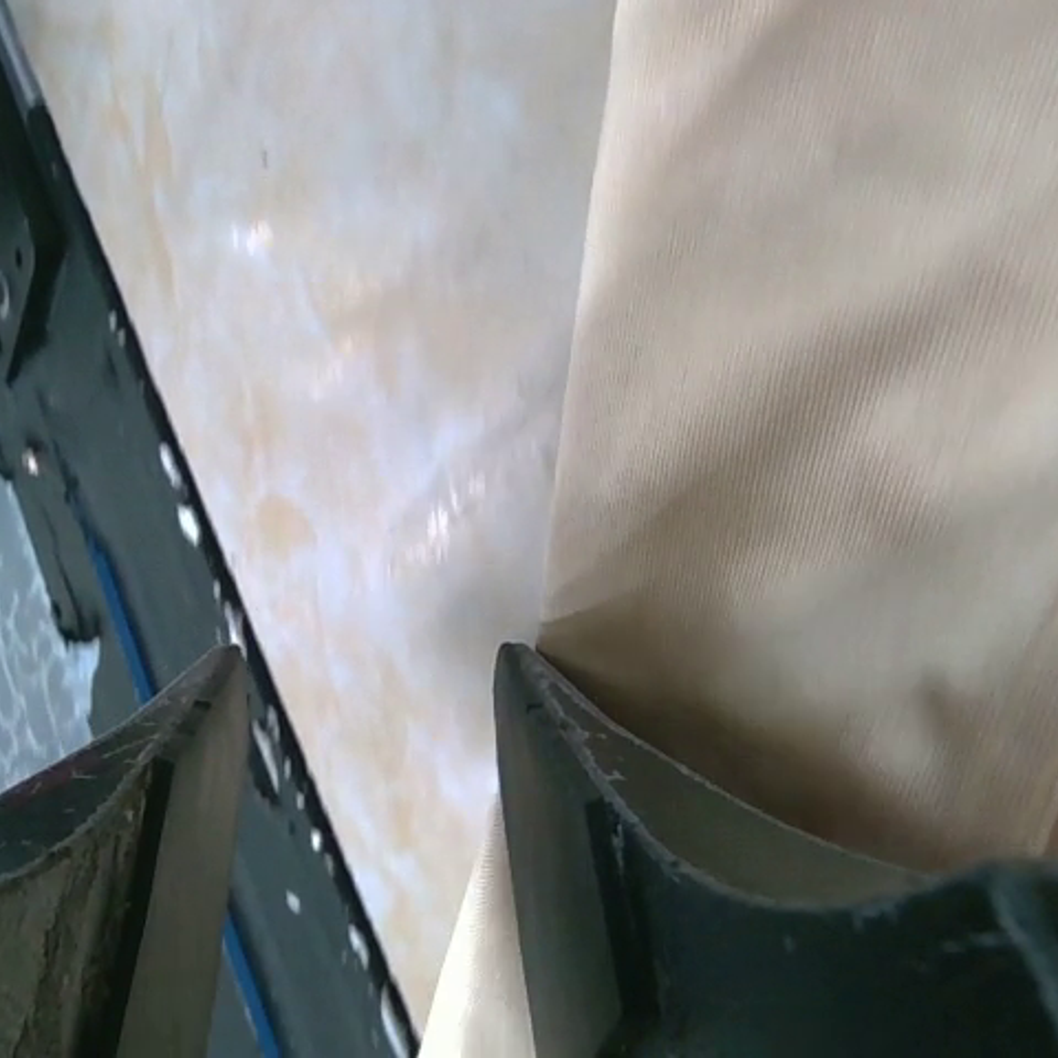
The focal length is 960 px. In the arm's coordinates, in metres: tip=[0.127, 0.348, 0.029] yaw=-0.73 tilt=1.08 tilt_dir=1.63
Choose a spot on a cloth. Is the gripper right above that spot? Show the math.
Cloth: pixel (937, 560)
Where the gripper would land: (468, 643)
Error right in the image ≈ 0.073 m
Error up in the image ≈ 0.028 m
Image right, in the arm's axes = (cos(yaw), sin(yaw)) = (cos(-0.73), sin(-0.73)) = (0.745, -0.667)
Image up, in the arm's axes = (-sin(yaw), cos(yaw)) = (0.667, 0.745)
Move = error right × image right + error up × image up = 0.073 × (0.745, -0.667) + 0.028 × (0.667, 0.745) = (0.073, -0.028) m
Goal = tip + move = (0.127, 0.348) + (0.073, -0.028) = (0.200, 0.320) m
Length of the move = √(0.073² + (-0.028)²) = 0.078 m
Lined up (within 0.02 m)? 0.078 ≥ 0.02, so no
